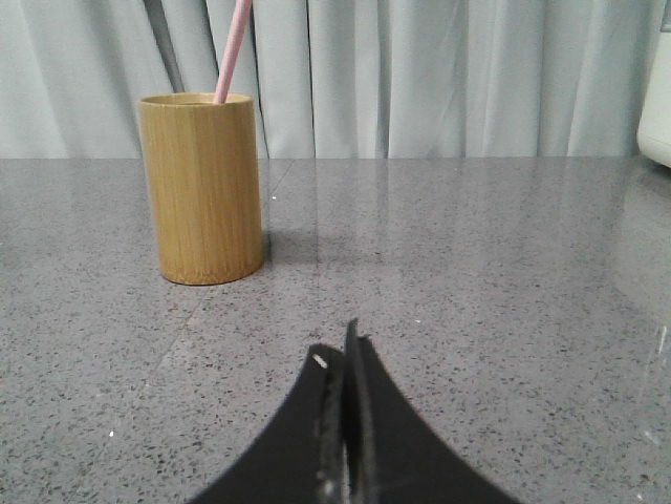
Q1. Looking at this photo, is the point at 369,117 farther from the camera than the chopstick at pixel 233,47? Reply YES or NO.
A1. YES.

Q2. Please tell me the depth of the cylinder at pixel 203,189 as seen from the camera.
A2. 35.5 cm.

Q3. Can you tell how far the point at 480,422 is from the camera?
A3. 24.2 cm.

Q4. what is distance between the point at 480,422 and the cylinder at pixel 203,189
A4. 22.8 cm.

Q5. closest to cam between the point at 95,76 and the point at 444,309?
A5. The point at 444,309.

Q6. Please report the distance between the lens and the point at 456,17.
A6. 68.5 cm.

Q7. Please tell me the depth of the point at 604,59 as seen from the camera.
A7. 67.5 cm.

